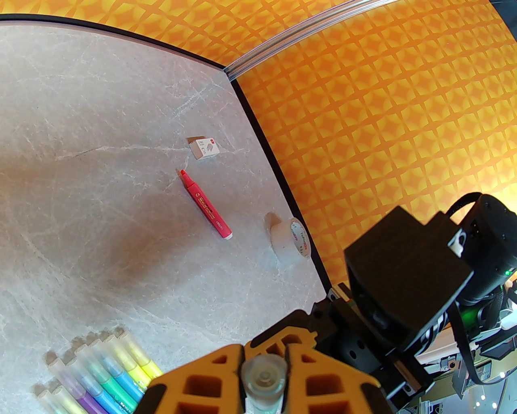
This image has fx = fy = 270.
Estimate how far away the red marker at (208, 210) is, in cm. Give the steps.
Actual span ~ 12.2 cm
Endpoints: (179, 171), (229, 238)
Span in the image = sqrt((229 - 179)**2 + (238 - 171)**2) = 84 px
Depth = focal length * actual span / span in the image = 270 * 12.2 / 84 = 39.2 cm
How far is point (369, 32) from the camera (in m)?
0.549
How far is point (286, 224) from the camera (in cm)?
53.6
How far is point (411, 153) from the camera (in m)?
0.602
